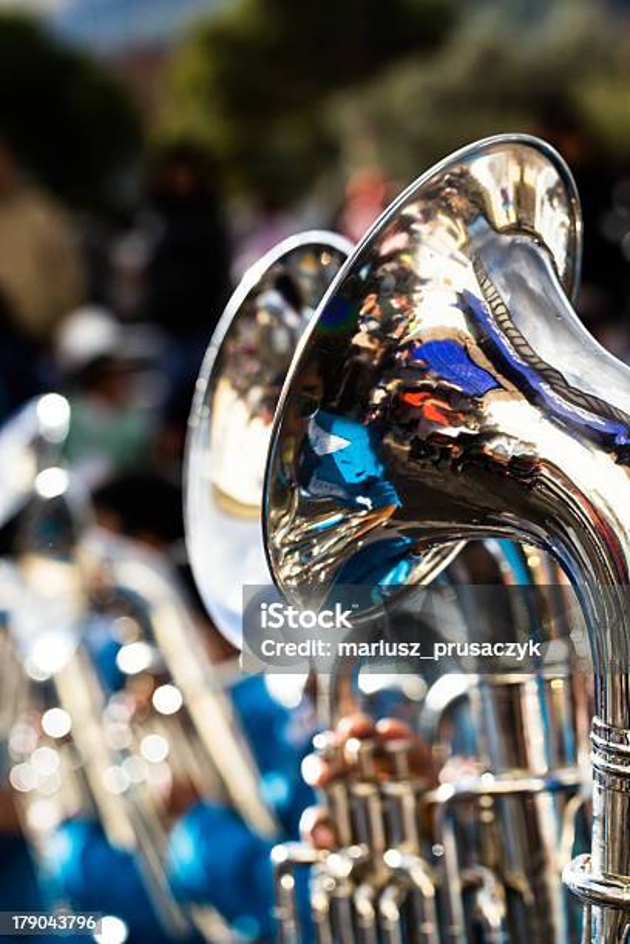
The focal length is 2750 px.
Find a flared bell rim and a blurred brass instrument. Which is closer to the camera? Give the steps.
Flared bell rim: at (374, 235), depth ≈ 141.6 cm
Blurred brass instrument: at (246, 415), depth ≈ 180.5 cm
Depths: 141.6 < 180.5
Closer: flared bell rim
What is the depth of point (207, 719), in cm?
253.9
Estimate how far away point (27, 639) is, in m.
2.700
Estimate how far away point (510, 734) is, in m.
1.673
